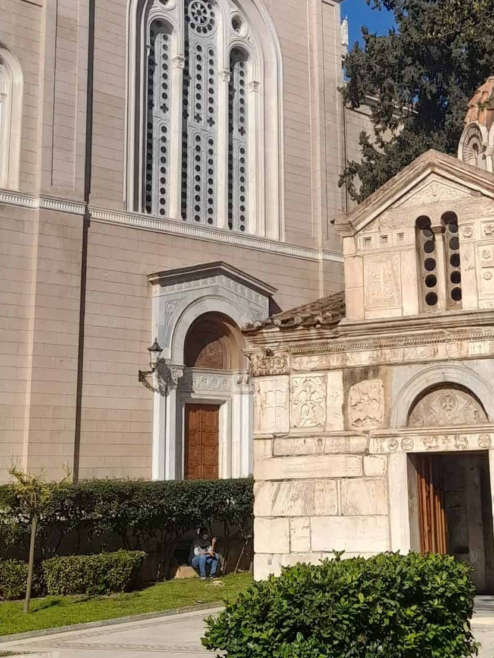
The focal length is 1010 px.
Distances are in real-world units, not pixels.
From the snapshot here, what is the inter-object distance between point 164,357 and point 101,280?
2632mm

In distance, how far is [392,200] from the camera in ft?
53.7

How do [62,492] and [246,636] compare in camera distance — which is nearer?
[246,636]

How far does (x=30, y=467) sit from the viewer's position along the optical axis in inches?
940

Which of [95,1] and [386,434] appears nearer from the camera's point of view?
[386,434]

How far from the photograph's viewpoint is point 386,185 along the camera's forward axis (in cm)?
1647

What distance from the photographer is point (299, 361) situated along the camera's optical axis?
16.6 m

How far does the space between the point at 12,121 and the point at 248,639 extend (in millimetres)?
18920

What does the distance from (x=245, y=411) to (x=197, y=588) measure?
280 inches

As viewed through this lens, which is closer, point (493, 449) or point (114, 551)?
point (493, 449)

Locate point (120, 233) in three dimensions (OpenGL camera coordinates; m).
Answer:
(-3.25, 2.52, -26.51)

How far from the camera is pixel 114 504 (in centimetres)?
2340

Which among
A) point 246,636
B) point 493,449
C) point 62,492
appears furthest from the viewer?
point 62,492

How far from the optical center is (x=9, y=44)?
25207mm

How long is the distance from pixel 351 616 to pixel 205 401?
1893cm

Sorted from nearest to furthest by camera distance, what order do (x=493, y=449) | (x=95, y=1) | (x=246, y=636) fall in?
(x=246, y=636)
(x=493, y=449)
(x=95, y=1)

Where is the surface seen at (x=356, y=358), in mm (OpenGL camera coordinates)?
(1756, -464, -16168)

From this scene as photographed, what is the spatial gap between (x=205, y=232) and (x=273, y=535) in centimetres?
1353

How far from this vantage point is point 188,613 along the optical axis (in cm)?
1893

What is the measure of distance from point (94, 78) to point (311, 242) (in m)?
8.61

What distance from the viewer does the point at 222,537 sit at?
86.8 feet

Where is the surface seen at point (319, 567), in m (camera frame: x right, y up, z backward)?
(0.69, -2.19, -9.65)

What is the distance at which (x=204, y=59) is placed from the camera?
99.3 ft
